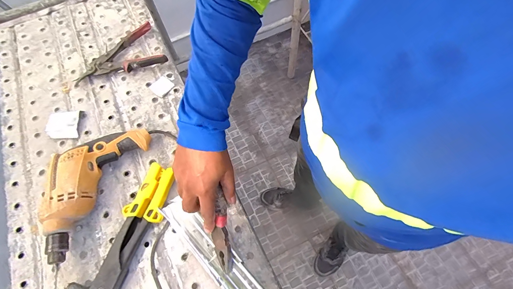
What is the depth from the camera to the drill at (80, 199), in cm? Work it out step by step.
Edges: (147, 131), (47, 263)
True size parallel to the image plane ≈ 30.8 cm
Apparent size = √((147 − 47)² + (263 − 131)²) = 166 px
Focal length ≈ 260 px
Distance from the camera = focal length × true size / apparent size = 260 × 30.8 / 166 = 48.2 cm
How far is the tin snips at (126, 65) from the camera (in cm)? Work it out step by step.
Edges: (74, 85), (149, 22)
True size parallel to the image plane ≈ 24.0 cm
Apparent size = √((149 − 74)² + (85 − 22)²) = 98 px
Distance from the camera = focal length × true size / apparent size = 260 × 24.0 / 98 = 63.7 cm
